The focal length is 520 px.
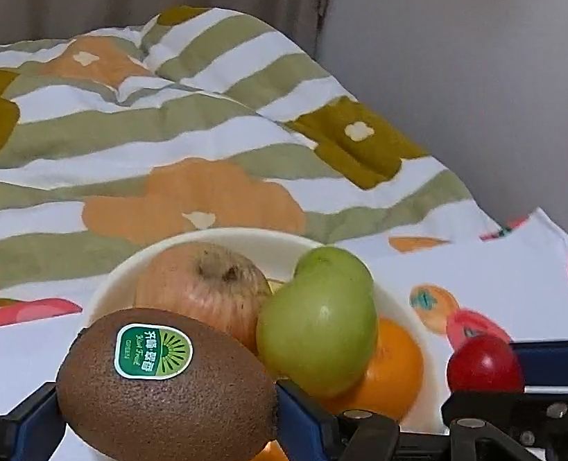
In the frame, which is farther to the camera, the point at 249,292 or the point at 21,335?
the point at 21,335

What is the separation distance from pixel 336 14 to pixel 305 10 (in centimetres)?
8.8

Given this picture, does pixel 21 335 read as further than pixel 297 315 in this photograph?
Yes

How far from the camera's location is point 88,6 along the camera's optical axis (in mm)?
1129

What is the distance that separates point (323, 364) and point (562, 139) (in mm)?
849

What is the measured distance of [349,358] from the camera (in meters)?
0.222

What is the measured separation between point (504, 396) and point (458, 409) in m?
0.019

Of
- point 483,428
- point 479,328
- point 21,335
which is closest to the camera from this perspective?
point 483,428

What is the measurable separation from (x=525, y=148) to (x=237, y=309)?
0.885 metres

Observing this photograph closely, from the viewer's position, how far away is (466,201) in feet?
2.460

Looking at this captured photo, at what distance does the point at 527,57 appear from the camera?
2.891 ft

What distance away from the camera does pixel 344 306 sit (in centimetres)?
22.4

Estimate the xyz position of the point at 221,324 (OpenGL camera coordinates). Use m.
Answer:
(-0.028, -0.043, -0.232)

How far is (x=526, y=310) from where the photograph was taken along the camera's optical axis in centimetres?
39.4

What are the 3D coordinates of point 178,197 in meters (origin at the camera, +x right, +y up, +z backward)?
(-0.142, 0.045, -0.692)

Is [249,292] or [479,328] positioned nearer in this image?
[249,292]

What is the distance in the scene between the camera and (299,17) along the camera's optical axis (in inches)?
54.09

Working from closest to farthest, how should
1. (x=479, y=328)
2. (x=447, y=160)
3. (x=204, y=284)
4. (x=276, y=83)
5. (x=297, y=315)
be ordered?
(x=297, y=315) < (x=204, y=284) < (x=479, y=328) < (x=276, y=83) < (x=447, y=160)

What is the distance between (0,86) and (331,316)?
767 mm

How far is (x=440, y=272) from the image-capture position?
1.331 feet

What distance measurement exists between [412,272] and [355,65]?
41.33 inches

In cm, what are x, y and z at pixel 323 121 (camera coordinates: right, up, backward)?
(7.7, 19.9, -93.8)

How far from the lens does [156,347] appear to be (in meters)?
0.134
